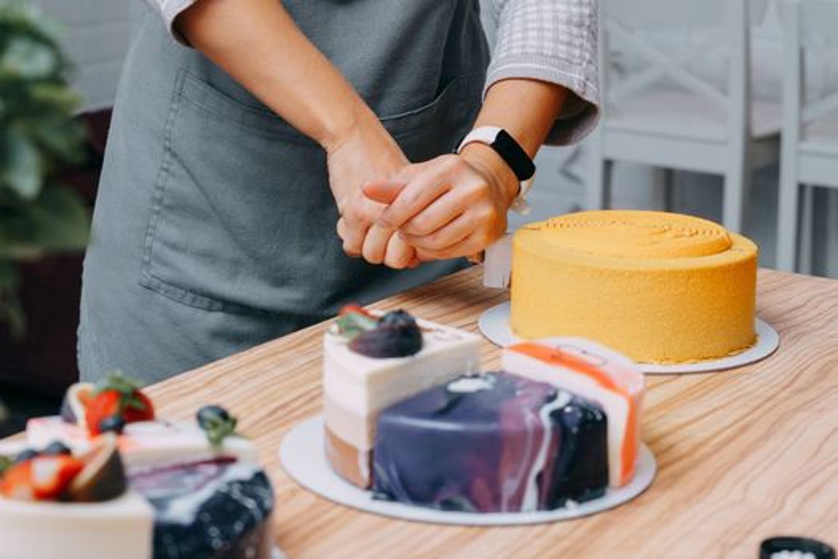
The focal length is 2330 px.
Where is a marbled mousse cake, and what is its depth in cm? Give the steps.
Pixel: (478, 417)
Edge pixels: (328, 398), (637, 436)
Apparent span = √((637 - 328)² + (436 - 398)²) = 311 px
Real span ≈ 17.1 cm
Depth = focal length · real span / apparent span = 2330 · 17.1 / 311 = 128.1 cm
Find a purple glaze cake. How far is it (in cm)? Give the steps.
Pixel: (492, 446)
Edge pixels: (374, 449), (607, 443)
Apparent span = √((607 - 374)² + (449 - 443)²) = 233 px
Real span ≈ 12.7 cm
Depth = focal length · real span / apparent span = 2330 · 12.7 / 233 = 127.0 cm
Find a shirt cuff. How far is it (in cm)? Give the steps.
Pixel: (564, 77)
Edge pixels: (505, 56), (596, 123)
Apparent span = √((596 - 505)² + (123 - 56)²) = 113 px
Real span ≈ 8.4 cm
Depth = focal length · real span / apparent span = 2330 · 8.4 / 113 = 173.2 cm
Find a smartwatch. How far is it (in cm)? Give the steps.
Pixel: (508, 157)
Edge pixels: (482, 126), (529, 211)
Apparent span = √((529 - 482)² + (211 - 126)²) = 97 px
Real span ≈ 6.9 cm
Depth = focal length · real span / apparent span = 2330 · 6.9 / 97 = 165.7 cm
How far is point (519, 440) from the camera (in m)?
1.248
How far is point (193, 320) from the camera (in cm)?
172.9
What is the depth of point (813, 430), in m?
1.420
